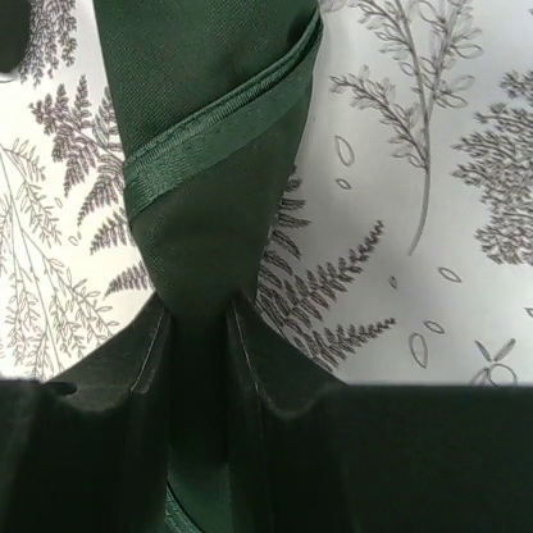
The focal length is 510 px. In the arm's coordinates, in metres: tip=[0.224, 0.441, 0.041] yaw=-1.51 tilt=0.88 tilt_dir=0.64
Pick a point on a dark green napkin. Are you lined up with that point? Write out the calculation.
Dark green napkin: pixel (209, 21)
Where the gripper would land, going straight down: (238, 279)
Error right in the image ≈ 0.019 m (measured in the arm's xy plane; from this camera angle, the point appears left of the landing spot)
Error up in the image ≈ 0.070 m
Image right, in the arm's axes = (cos(yaw), sin(yaw)) = (cos(-1.51), sin(-1.51)) = (0.061, -0.998)
Image up, in the arm's axes = (-sin(yaw), cos(yaw)) = (0.998, 0.061)
Move = error right · image right + error up · image up = 0.019 · (0.061, -0.998) + 0.070 · (0.998, 0.061) = (0.071, -0.015) m
New position = tip + move = (0.224, 0.441) + (0.071, -0.015) = (0.295, 0.426) m
Distance to move = √(0.071² + (-0.015)²) = 0.073 m
Lined up (within 0.02 m)? 0.073 ≥ 0.02, so no
